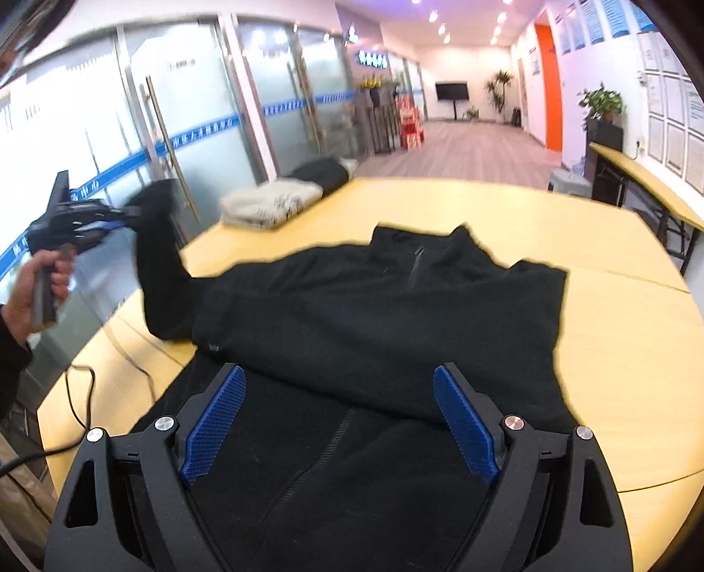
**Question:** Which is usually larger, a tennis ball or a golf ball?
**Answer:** A tennis ball is larger than a golf ball.

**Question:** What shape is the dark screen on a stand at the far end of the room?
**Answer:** The screen is rectangular.

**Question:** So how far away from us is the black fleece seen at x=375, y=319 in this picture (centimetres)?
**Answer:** approx. 35.8 centimeters

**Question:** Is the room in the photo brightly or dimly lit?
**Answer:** The room is brightly lit.

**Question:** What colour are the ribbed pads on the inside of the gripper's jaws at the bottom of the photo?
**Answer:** The ribbed pads are blue.

